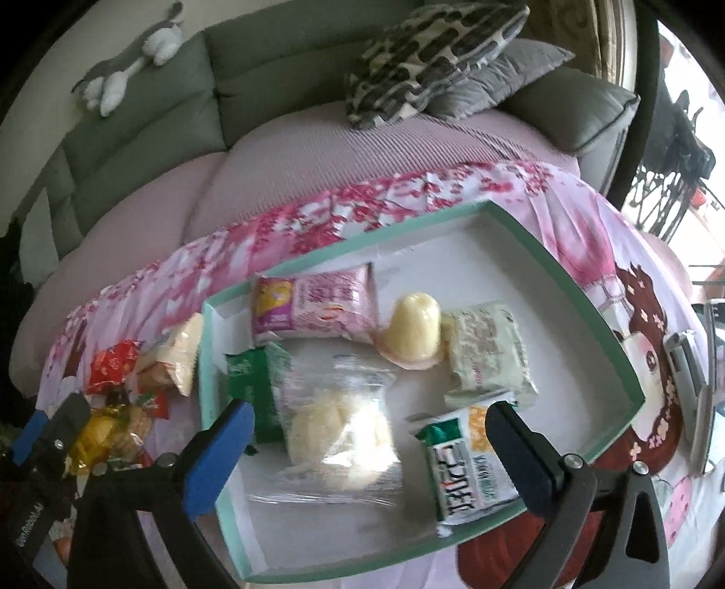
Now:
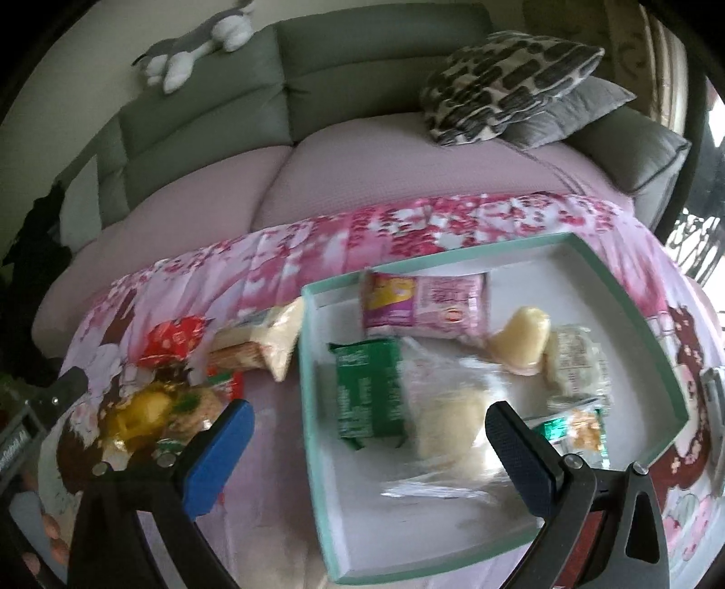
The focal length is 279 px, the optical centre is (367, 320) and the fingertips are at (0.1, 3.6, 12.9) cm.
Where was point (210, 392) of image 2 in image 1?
[140, 411]
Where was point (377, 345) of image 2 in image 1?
[259, 352]
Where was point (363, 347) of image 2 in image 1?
[248, 355]
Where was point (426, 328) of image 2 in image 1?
[306, 330]
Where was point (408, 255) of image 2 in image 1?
[304, 252]
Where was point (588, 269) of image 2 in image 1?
[510, 238]
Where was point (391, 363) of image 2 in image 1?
[267, 370]
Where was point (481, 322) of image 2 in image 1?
[368, 315]
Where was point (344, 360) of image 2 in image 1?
[233, 370]
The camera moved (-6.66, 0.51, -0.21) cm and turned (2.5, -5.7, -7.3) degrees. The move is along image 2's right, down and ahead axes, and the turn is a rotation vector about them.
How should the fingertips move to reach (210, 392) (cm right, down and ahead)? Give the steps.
In image 1: (140, 411)
Lens distortion: too large to triangulate
Depth by eye ≈ 19.4 cm
Right of the camera ≈ -12.7 cm
Down from the camera ≈ 5.8 cm
Offset = (right, down, depth) - fingertips = (-12.7, 5.8, 19.4) - (0.1, 3.6, 12.9) = (-12.8, 2.2, 6.5) cm
Between the fingers? no
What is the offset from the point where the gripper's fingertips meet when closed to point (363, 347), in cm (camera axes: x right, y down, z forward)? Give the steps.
In image 1: (248, 355)
Lens distortion: too large to triangulate
Depth by eye ≈ 19.7 cm
Right of the camera = (x - centre x) * depth / focal length = (363 - 367) * 19.7 / 279 = -0.3 cm
Down from the camera = (y - centre y) * depth / focal length = (347 - 320) * 19.7 / 279 = 1.9 cm
Offset = (right, down, depth) - fingertips = (-0.3, 1.9, 19.7) - (0.1, 3.6, 12.9) = (-0.4, -1.7, 6.8) cm
Between the fingers? no
